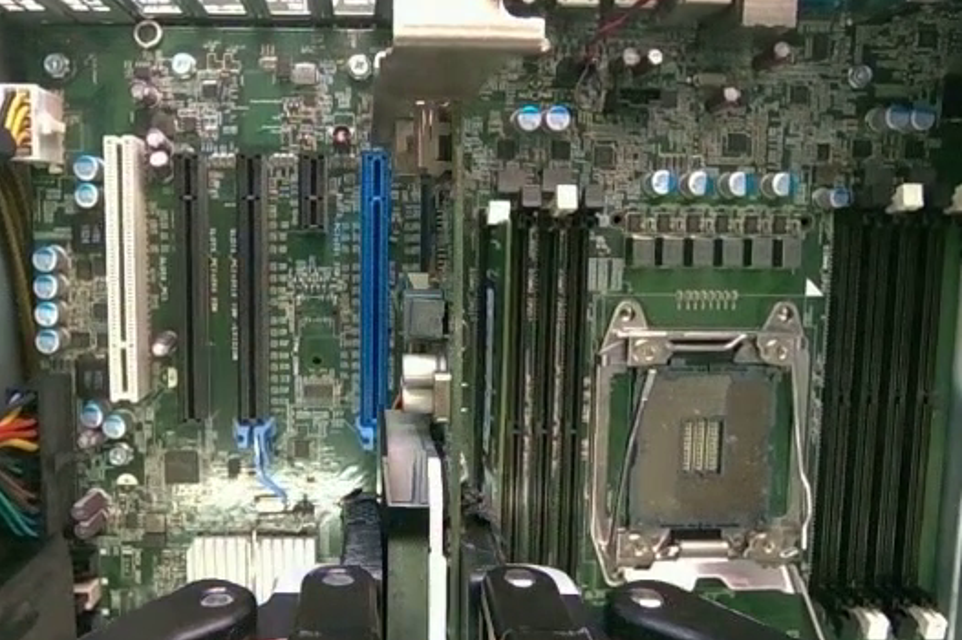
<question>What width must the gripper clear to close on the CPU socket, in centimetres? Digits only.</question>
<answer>7.5</answer>
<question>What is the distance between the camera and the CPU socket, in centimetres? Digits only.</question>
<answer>25.1</answer>
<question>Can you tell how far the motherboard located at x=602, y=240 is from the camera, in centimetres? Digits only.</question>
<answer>24.6</answer>
